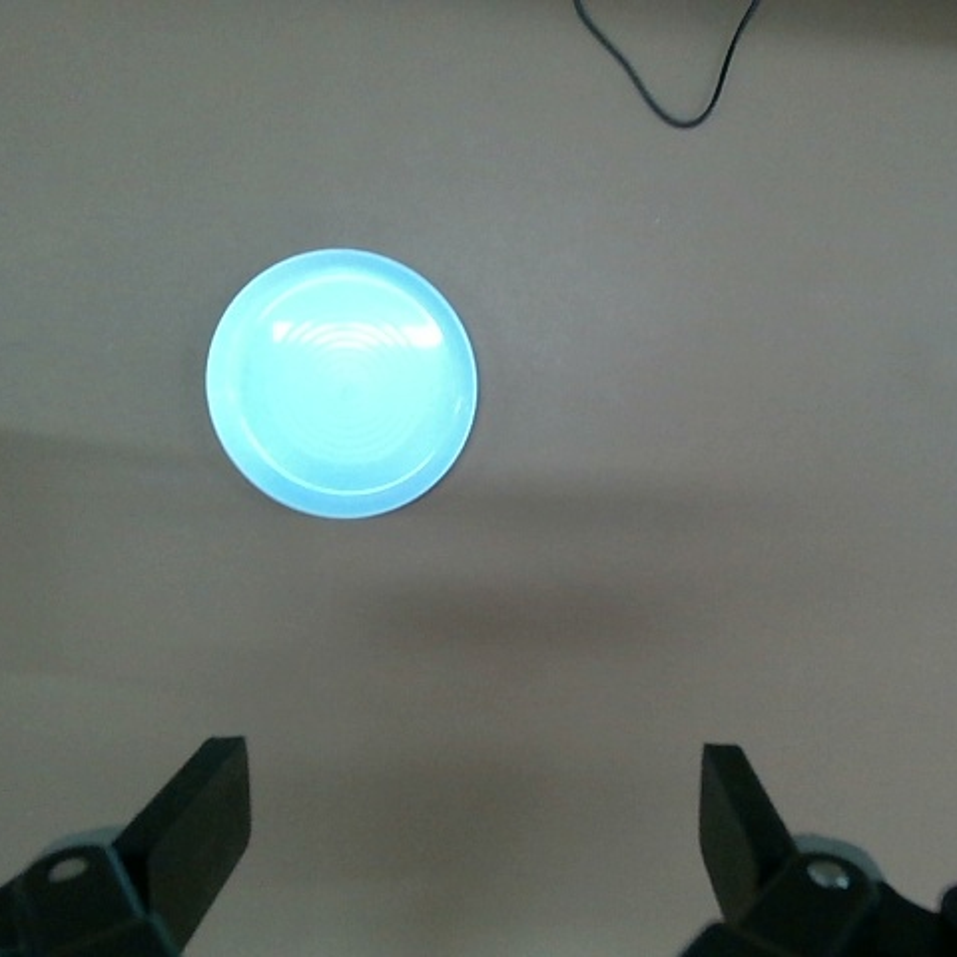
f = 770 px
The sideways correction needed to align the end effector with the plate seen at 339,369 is 12 cm left.
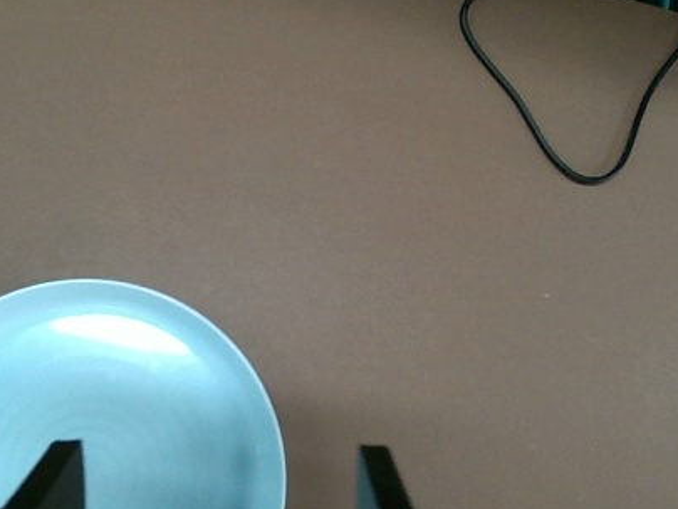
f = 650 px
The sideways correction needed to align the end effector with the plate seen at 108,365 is 6 cm left.
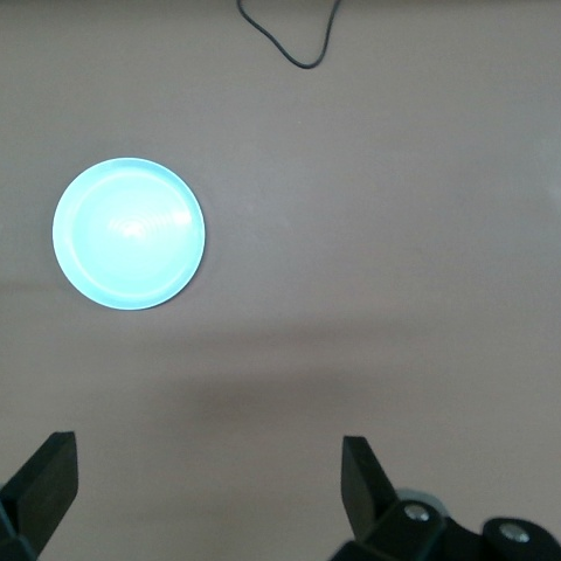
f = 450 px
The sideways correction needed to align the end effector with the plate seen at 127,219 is 13 cm left.
